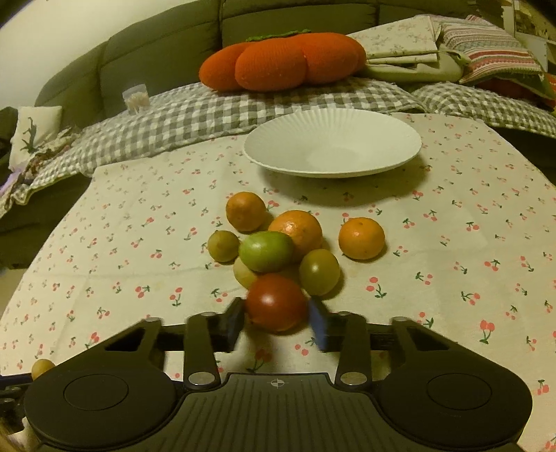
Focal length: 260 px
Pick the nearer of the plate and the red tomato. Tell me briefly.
Looks like the red tomato.
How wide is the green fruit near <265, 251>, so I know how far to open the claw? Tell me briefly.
About 3.6 cm across.
